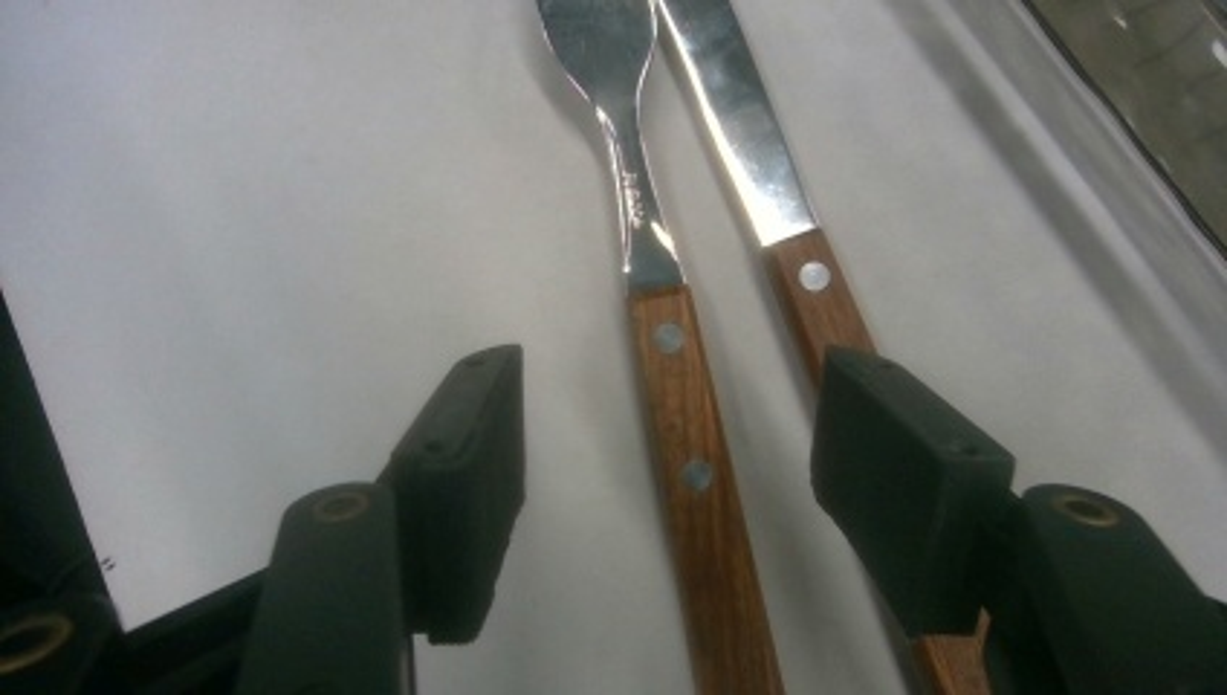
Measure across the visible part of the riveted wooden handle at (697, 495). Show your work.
True size ≈ 1.4 cm
Edges: (663, 503), (736, 488)
Size in pixels = √((736 - 663)² + (503 - 488)²) = 75 px
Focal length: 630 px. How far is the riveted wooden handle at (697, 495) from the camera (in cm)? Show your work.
Distance = focal length × true size / size in pixels = 630 × 1.4 / 75 = 11.8 cm
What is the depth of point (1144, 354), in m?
0.127
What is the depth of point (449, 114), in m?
0.146
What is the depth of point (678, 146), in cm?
14.1
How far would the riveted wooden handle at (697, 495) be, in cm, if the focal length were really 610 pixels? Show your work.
Distance = focal length × true size / size in pixels = 610 × 1.4 / 75 = 11.4 cm
